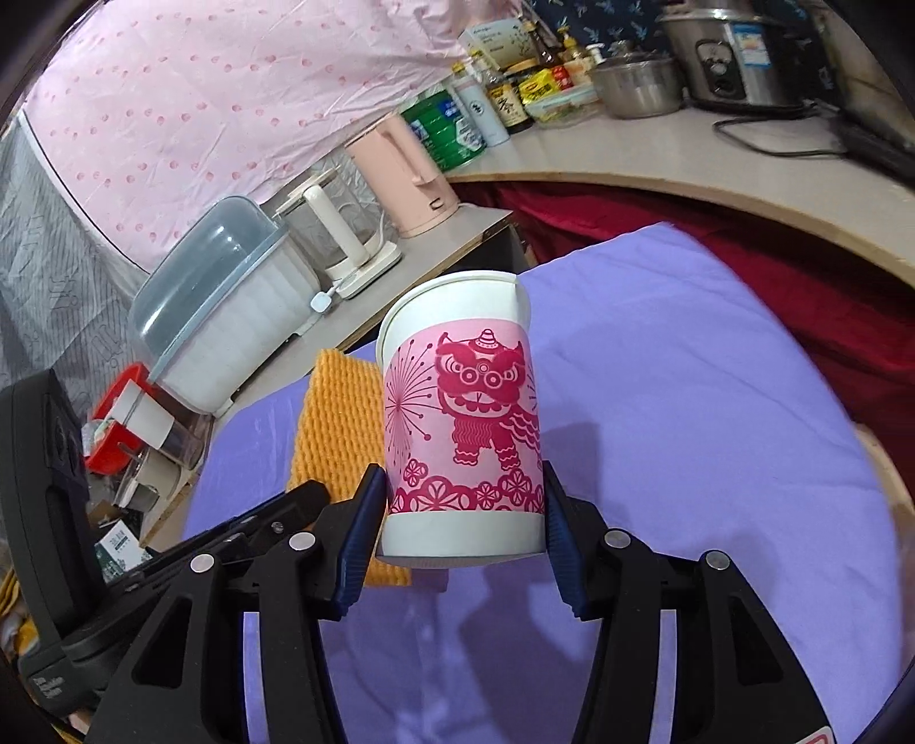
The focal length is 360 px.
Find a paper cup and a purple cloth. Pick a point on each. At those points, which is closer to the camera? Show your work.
Paper cup: at (462, 427), depth ≈ 9.0 cm
Purple cloth: at (684, 411), depth ≈ 17.2 cm
Depths: 9.0 < 17.2
Answer: paper cup
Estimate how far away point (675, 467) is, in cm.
15.7
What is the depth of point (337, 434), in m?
0.19
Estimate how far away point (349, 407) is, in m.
0.20
